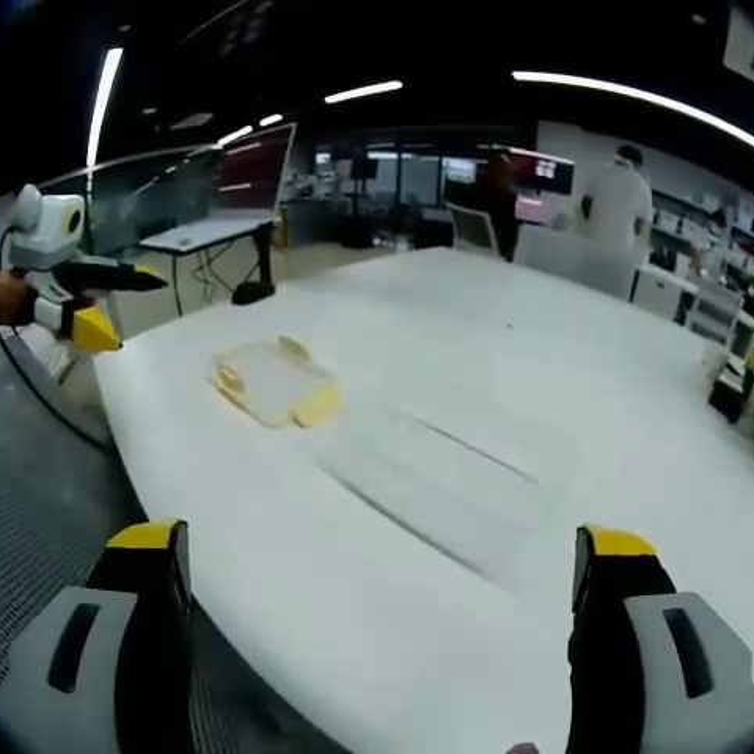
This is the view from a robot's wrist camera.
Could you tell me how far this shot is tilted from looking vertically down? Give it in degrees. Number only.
57

